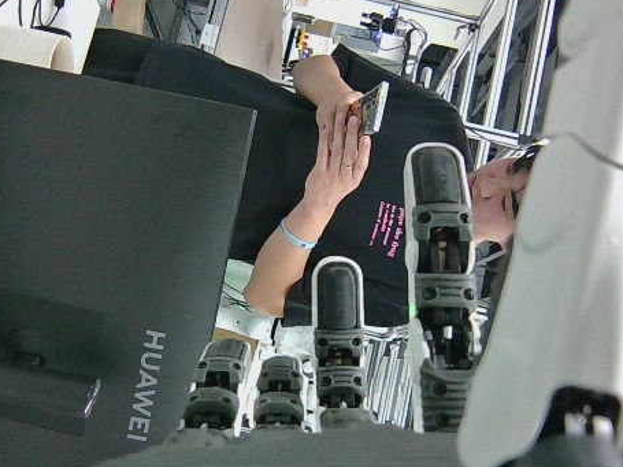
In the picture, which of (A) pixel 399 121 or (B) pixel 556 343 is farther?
(A) pixel 399 121

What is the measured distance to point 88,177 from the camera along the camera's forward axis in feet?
1.883

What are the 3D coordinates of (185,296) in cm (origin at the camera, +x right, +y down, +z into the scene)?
(-11.5, 5.7, 57.3)

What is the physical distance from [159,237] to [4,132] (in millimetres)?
172

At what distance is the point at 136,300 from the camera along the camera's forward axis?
0.572 meters

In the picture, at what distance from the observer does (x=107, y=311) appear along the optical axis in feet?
1.880

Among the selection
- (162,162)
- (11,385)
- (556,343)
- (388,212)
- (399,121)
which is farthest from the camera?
(399,121)

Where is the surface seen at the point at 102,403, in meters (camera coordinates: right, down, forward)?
(-0.194, 0.157, 0.576)

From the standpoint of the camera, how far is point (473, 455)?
7.9cm

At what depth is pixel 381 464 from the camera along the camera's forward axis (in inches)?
3.32

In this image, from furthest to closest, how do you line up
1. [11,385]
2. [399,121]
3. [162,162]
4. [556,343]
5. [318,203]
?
[399,121] → [318,203] → [162,162] → [11,385] → [556,343]

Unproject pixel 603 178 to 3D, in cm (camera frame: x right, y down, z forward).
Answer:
(3.3, -0.6, 7.4)

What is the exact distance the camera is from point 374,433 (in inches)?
3.71

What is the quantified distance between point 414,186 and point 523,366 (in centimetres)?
12.3

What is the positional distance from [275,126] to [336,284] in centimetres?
96.1

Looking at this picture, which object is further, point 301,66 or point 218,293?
point 301,66

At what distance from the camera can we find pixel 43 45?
0.866 metres

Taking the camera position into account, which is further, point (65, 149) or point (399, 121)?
point (399, 121)

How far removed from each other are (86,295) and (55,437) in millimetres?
139

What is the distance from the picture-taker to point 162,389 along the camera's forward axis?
0.575m

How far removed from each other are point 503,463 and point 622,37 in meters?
0.051

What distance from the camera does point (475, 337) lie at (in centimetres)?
17.1
